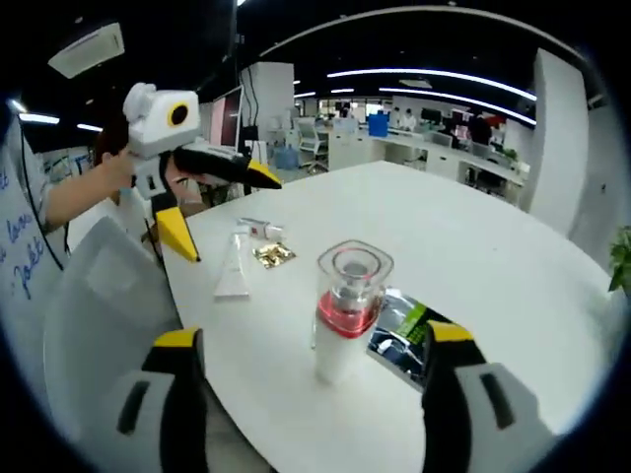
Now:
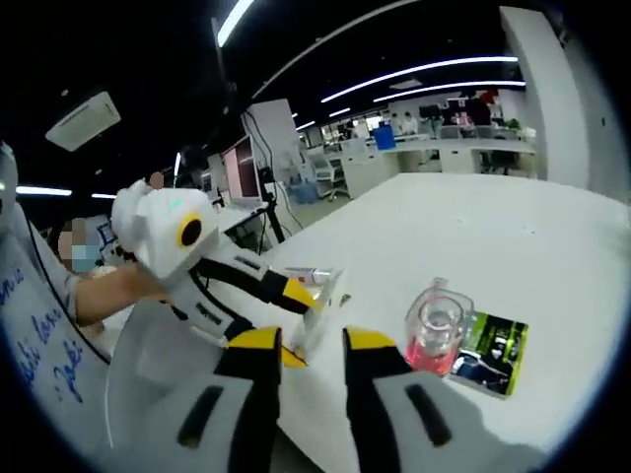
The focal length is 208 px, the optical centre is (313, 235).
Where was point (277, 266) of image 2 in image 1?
[236, 215]
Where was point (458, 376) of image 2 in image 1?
[383, 358]
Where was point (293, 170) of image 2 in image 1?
[279, 134]
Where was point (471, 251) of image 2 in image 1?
[427, 245]
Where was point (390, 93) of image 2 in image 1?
[398, 86]
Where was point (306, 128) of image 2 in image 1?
[304, 97]
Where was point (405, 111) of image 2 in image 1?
[407, 108]
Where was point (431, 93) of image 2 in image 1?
[438, 99]
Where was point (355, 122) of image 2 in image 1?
[354, 104]
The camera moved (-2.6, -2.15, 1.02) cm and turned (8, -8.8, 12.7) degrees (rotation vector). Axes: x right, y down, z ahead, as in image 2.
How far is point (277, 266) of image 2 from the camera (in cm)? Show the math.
In image 1: (236, 215)
Lens distortion: small
Without the rotation = (236, 215) rotated by (-8, 8.8, -12.7) degrees = (271, 257)
Shift in y = 257 - 266 = -9 px, too small to triangulate
Depth ~ 54.8 cm
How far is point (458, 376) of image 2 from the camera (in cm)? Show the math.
In image 1: (383, 358)
Lens distortion: too large to triangulate
Depth ~ 15.5 cm
